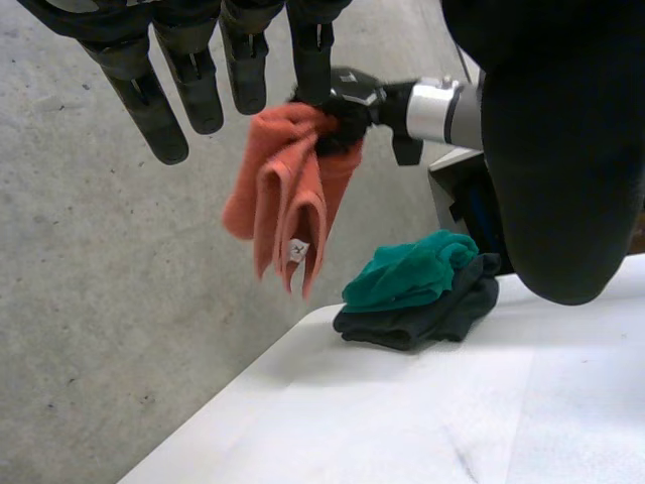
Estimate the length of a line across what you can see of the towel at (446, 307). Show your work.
Actual size ≈ 23.0 cm
Edges: (364, 341), (498, 287)
Size in pixels = √((498 - 364)² + (341 - 287)²) = 144 px
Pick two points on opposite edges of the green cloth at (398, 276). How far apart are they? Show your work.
Actual size ≈ 22.8 cm
Edges: (343, 292), (476, 255)
Size in pixels = √((476 - 343)² + (292 - 255)²) = 138 px
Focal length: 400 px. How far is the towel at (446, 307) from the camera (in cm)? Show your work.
Distance = focal length × actual size / size in pixels = 400 × 23.0 / 144 = 63.9 cm
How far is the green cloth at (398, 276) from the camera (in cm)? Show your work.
Distance = focal length × actual size / size in pixels = 400 × 22.8 / 138 = 66.1 cm
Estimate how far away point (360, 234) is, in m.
1.22
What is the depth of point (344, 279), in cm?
111.3
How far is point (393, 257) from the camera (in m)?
0.72
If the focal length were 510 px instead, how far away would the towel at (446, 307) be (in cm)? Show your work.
Distance = focal length × actual size / size in pixels = 510 × 23.0 / 144 = 81.5 cm
